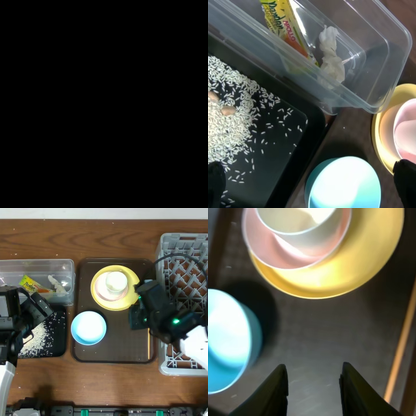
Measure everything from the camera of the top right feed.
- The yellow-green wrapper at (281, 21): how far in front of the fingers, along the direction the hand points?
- About 22.6cm.
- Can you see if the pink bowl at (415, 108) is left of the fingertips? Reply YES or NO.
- NO.
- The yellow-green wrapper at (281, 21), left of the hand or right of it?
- Left.
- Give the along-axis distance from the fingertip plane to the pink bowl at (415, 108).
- About 23.1cm.
